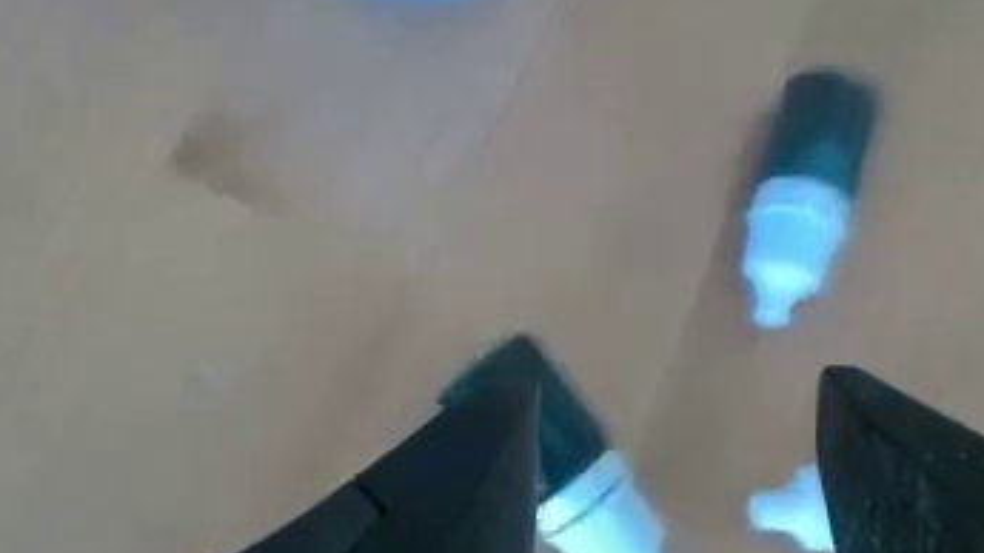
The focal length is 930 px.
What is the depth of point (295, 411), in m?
0.150
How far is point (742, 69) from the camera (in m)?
0.186
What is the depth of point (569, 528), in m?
0.141
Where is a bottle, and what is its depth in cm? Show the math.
Pixel: (800, 212)
Edges: (768, 325), (840, 73)
Size in the image = √((840 - 768)² + (325 - 73)²) = 262 px
Actual size ≈ 5.0 cm
Distance from the camera = focal length · actual size / size in the image = 930 · 5.0 / 262 = 17.7 cm
